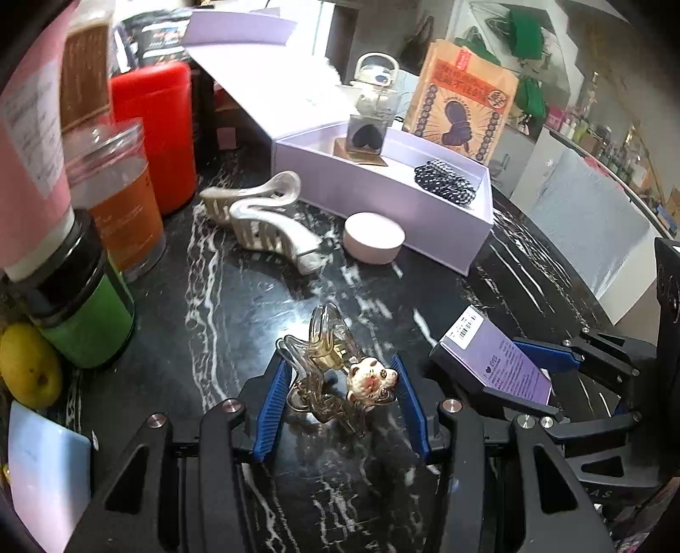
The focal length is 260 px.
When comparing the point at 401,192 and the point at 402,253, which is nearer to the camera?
the point at 401,192

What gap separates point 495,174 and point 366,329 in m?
2.402

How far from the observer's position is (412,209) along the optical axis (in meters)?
0.212

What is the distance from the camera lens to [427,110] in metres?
0.325

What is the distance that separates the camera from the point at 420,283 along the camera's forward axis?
0.682 feet

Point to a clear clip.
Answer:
[330, 366]

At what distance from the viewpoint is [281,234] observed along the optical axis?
177 mm

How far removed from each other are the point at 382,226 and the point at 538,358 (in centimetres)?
16.3

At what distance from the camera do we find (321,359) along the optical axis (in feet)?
0.331

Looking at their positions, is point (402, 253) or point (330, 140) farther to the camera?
point (330, 140)

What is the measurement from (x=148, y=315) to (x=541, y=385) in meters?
0.268

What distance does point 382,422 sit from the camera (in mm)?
129

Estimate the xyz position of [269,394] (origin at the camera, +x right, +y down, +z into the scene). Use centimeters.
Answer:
(-2.5, 3.8, 8.6)

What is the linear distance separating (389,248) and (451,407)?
14.1 cm

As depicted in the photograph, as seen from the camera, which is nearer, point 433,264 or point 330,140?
point 433,264

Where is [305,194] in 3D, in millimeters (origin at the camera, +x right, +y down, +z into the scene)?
(-35, -96, 256)

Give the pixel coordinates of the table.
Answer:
(238, 306)

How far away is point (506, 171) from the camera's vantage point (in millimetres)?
1760

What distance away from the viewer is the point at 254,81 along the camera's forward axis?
0.231 m
